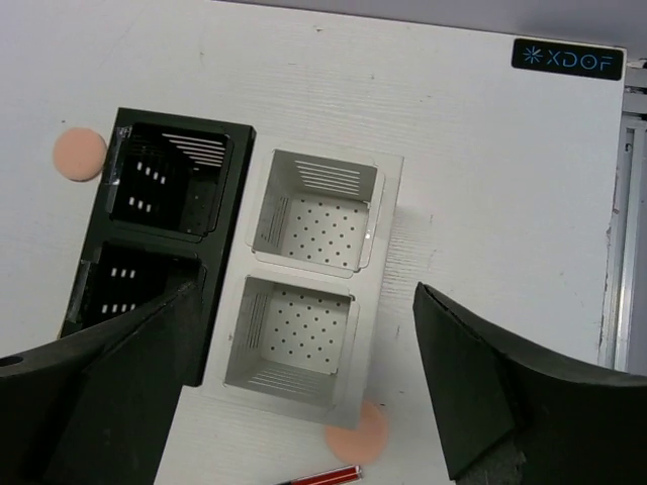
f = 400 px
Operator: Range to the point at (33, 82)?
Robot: 17.8 inches
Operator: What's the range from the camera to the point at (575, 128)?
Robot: 15.7 inches
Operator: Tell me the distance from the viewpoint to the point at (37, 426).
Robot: 2.6 inches
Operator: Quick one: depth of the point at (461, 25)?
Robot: 16.5 inches
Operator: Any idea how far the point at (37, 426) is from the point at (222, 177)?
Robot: 9.2 inches
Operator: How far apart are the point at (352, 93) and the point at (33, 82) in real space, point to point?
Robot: 14.5 inches
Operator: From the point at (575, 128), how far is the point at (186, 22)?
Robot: 17.2 inches
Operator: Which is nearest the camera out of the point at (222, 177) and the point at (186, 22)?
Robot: The point at (222, 177)
